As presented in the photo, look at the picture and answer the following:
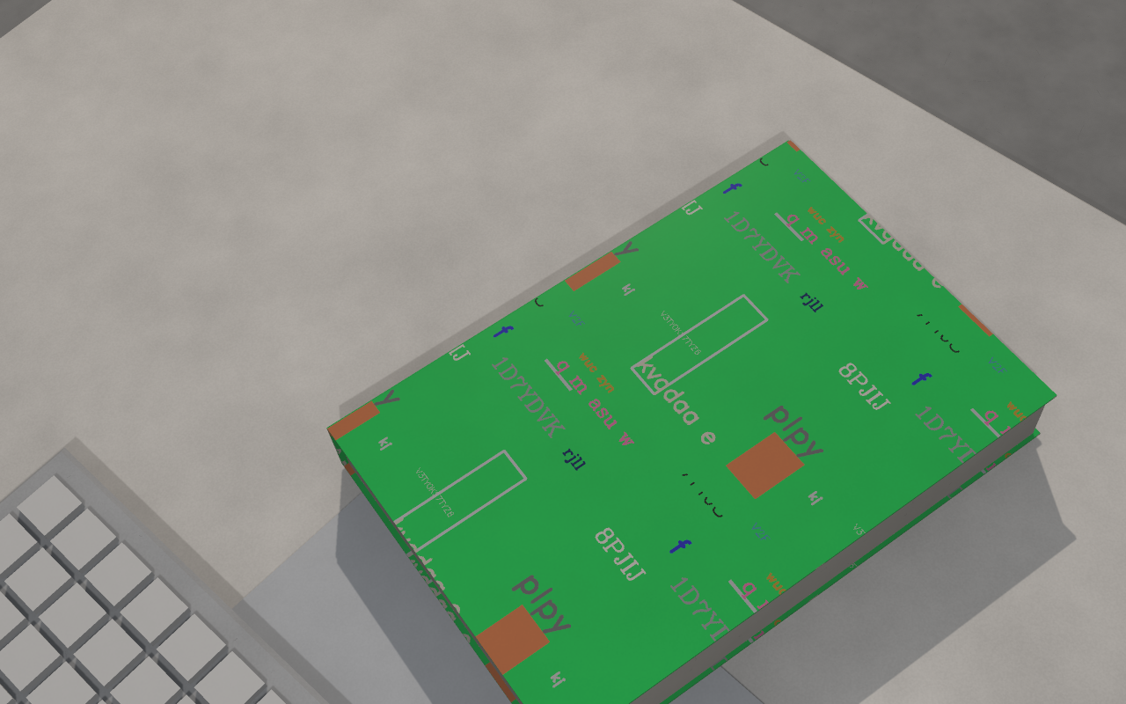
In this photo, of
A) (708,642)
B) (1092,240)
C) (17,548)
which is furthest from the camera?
(1092,240)

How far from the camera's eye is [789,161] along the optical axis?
1.792 feet

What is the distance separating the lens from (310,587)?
0.501 metres

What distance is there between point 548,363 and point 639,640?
4.08 inches

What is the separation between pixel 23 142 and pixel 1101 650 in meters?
0.456

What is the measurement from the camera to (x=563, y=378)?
505 millimetres

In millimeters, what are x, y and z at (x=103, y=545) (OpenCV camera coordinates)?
(-153, 64, 496)

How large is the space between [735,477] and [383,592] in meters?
0.124

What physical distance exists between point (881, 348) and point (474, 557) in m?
0.154

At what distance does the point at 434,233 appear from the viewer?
0.576m

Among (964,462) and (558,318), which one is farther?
(558,318)

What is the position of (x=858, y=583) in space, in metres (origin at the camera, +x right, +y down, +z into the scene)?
(0.097, 0.076, 0.491)

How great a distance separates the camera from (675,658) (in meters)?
0.451

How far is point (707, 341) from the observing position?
50.9 centimetres

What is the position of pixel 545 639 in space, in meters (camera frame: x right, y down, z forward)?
(-0.005, 0.088, 0.457)

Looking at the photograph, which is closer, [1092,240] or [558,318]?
[558,318]

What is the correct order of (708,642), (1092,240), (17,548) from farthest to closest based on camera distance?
1. (1092,240)
2. (17,548)
3. (708,642)

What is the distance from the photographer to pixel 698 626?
1.497 ft

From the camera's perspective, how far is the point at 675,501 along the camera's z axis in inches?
18.84

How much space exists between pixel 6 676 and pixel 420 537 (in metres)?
0.139

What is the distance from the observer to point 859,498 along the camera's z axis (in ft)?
1.557

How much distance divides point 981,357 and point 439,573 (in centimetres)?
19.4

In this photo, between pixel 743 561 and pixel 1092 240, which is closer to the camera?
pixel 743 561
